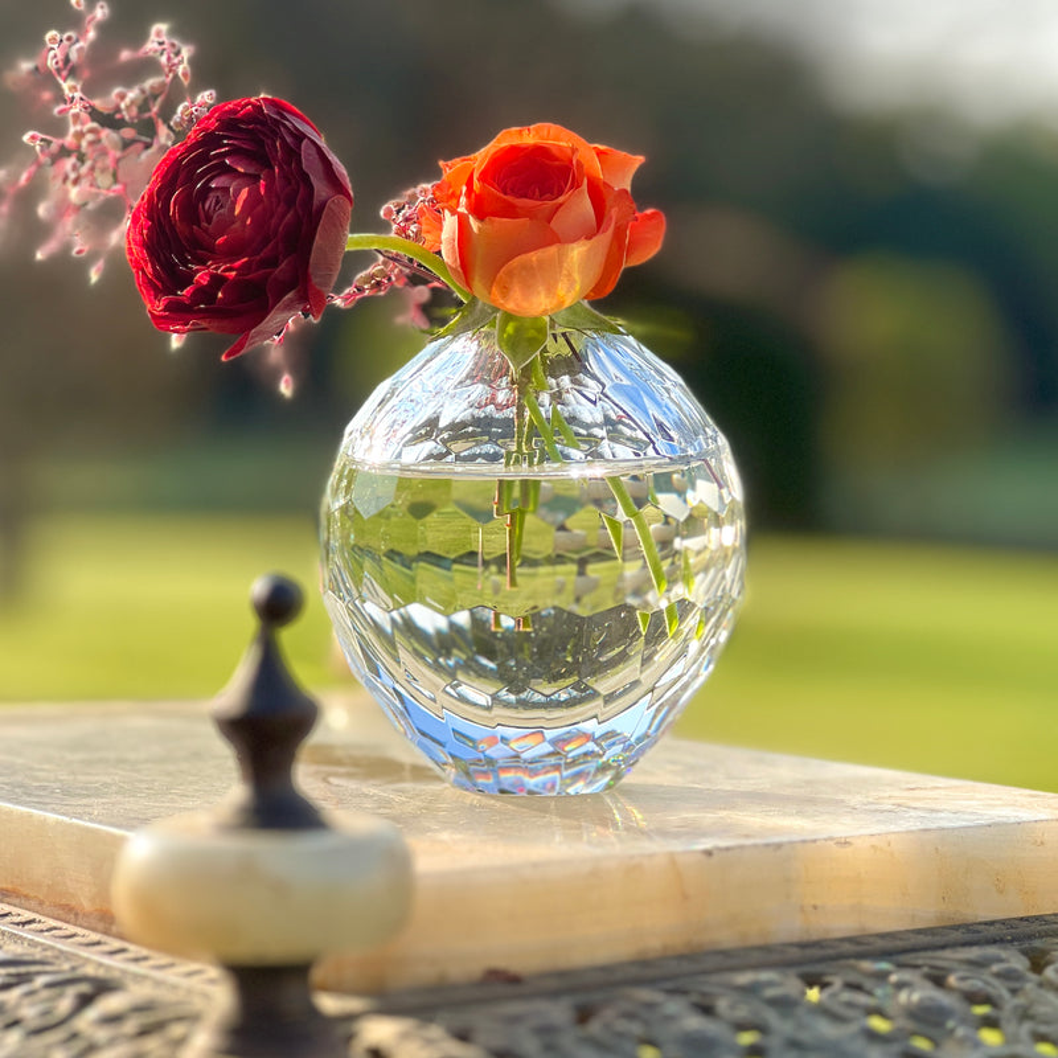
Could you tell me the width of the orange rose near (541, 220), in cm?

5.6 centimeters

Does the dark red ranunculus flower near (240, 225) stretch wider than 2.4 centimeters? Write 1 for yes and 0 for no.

1

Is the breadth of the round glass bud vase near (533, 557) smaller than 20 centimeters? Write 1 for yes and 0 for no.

1

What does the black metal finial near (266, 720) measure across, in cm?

1.9 centimeters

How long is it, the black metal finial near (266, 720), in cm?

4.9 centimeters

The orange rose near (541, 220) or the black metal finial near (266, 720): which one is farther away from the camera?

The orange rose

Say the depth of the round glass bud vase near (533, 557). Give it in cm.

56.6 centimeters

